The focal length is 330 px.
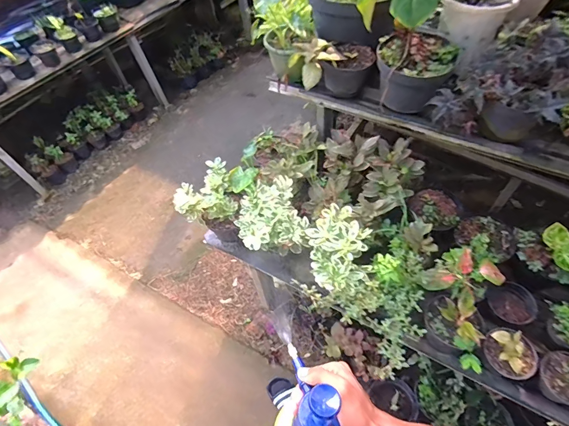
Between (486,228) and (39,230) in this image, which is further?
(39,230)

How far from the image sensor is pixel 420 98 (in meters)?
0.922

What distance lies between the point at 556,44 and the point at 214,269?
1.586 m

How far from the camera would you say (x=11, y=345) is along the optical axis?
1584mm

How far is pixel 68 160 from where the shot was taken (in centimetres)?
233.8

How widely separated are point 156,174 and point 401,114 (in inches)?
66.00

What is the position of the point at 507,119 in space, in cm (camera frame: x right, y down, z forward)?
(58.7, -24.7, 88.0)

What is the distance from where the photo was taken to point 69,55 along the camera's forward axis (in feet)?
6.423

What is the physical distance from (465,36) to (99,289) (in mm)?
1910

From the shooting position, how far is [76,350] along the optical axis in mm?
1542

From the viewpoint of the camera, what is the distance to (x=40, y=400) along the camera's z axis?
1.465 m

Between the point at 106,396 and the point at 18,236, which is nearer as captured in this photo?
the point at 106,396

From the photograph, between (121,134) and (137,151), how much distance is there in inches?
9.10

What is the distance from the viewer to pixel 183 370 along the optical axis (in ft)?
4.852

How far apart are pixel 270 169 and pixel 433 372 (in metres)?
1.019

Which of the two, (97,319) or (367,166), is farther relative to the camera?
(97,319)

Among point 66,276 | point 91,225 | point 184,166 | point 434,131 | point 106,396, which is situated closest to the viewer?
point 434,131

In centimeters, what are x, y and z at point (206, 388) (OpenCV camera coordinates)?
(-32.8, 74.4, 141.4)

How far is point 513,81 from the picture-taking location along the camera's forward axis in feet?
2.828

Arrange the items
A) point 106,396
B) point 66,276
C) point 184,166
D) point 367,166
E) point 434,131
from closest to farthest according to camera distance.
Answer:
point 434,131, point 367,166, point 106,396, point 66,276, point 184,166

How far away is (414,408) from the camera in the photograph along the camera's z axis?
49.78 inches

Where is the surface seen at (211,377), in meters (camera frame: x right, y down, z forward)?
(-0.315, 0.710, 1.442)

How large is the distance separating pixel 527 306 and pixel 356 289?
54.5cm
